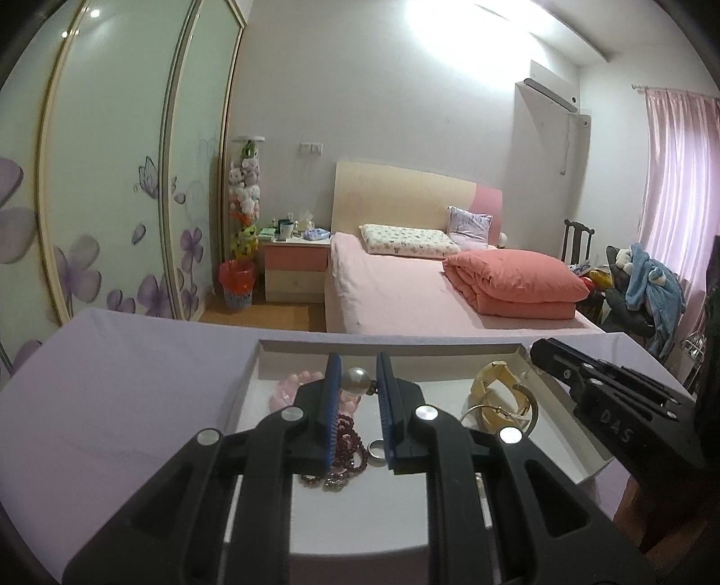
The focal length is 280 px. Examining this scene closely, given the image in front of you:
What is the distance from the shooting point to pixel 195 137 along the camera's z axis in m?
1.26

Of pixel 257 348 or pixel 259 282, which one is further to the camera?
pixel 259 282

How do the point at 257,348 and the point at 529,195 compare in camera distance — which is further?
the point at 529,195

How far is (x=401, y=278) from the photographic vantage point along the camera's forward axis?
1.43m

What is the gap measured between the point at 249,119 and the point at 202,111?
518mm

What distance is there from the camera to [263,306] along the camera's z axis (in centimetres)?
191.3

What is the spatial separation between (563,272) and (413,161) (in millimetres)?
1431

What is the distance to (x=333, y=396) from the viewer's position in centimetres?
8.8

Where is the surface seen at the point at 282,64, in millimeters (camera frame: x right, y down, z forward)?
(-596, -1789, 1539)

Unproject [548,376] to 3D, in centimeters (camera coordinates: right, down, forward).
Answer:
(22.5, 9.9, 26.1)

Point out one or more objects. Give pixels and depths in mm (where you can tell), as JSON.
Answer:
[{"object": "pearl earring", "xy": [354, 380], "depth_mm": 117}, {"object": "dark red bead bracelet", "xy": [347, 432]}, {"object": "tray", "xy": [252, 383], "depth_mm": 242}]

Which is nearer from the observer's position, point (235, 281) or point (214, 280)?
point (235, 281)

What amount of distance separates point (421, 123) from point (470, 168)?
0.58 metres

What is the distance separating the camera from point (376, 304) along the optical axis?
115.8cm

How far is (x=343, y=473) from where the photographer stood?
0.579ft

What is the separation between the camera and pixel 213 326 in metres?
0.34

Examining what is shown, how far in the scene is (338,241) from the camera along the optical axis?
75.16 inches

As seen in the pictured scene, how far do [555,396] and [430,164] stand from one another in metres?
2.18
